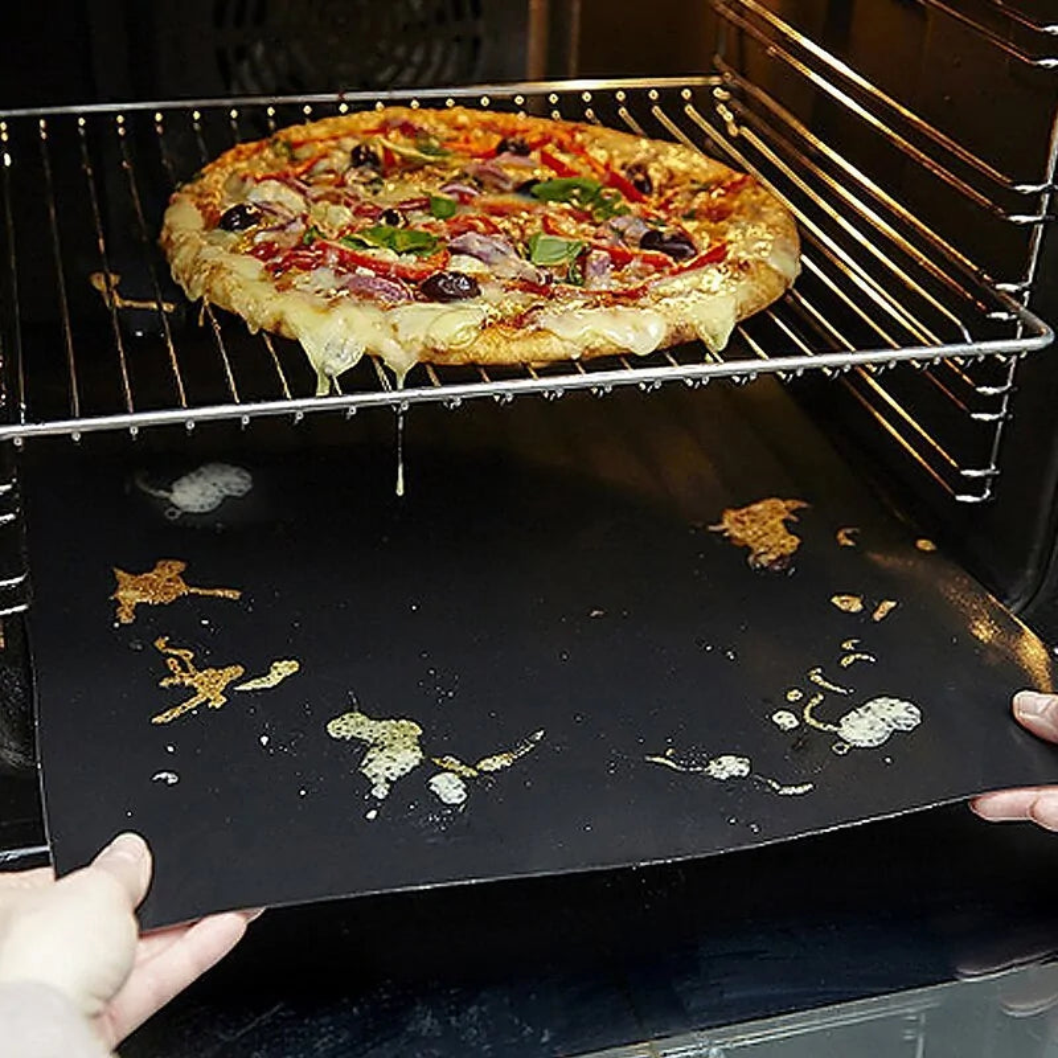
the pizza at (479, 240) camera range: 1.229 metres
